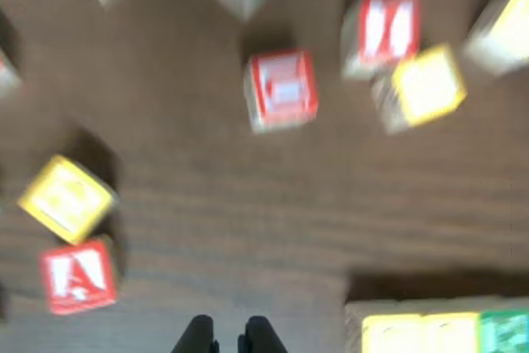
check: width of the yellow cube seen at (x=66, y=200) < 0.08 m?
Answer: Yes
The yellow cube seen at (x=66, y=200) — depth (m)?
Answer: About 0.235 m
